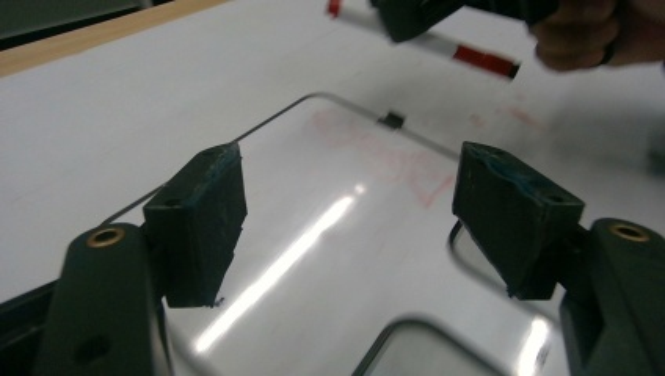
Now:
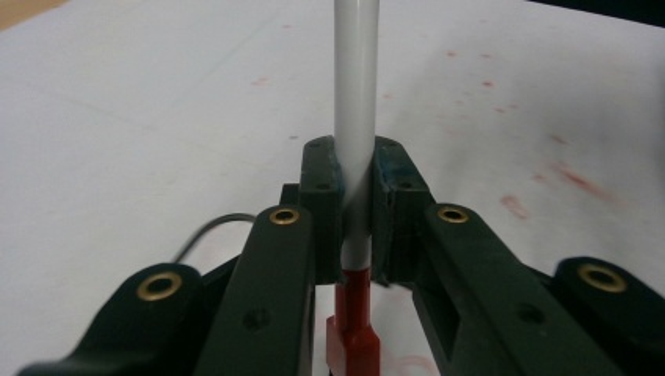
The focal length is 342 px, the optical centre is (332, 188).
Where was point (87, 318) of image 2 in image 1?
[250, 120]
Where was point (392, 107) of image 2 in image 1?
[420, 77]
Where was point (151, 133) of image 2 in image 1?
[283, 65]
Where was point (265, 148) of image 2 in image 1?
[342, 81]
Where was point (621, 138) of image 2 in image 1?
[564, 116]
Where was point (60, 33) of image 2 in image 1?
[238, 16]
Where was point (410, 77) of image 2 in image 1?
[436, 66]
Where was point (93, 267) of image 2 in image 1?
[253, 106]
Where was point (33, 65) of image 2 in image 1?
[225, 28]
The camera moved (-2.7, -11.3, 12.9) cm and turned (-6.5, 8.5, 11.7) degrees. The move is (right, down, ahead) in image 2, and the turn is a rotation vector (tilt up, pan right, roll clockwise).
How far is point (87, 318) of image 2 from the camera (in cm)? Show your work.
Match in image 1: (250, 120)
Lens distortion: small
Without the rotation = (250, 120) rotated by (6.5, -8.5, -11.7) degrees = (174, 99)
Disparity in y = 99 - 318 = -219 px
Pixels from centre = 99 - 188 = -89 px
Depth = (focal length * move down - pixels from centre * move ahead) / disparity = (342 * (-11.3) - (-89) * 12.9) / (-219) = (-3864.6 - (-1148.1)) / (-219) = -2716.5 / (-219) = 12.4 cm
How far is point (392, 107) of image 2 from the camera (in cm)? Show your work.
Match in image 1: (420, 77)
Lens distortion: small
Without the rotation = (420, 77) rotated by (6.5, -8.5, -11.7) degrees = (342, 24)
Disparity in y = 24 - 107 = -83 px
Pixels from centre = 24 - 188 = -164 px
Depth = (focal length * move down - pixels from centre * move ahead) / disparity = (342 * (-11.3) - (-164) * 12.9) / (-83) = (-3864.6 - (-2115.6)) / (-83) = -1749 / (-83) = 21.1 cm
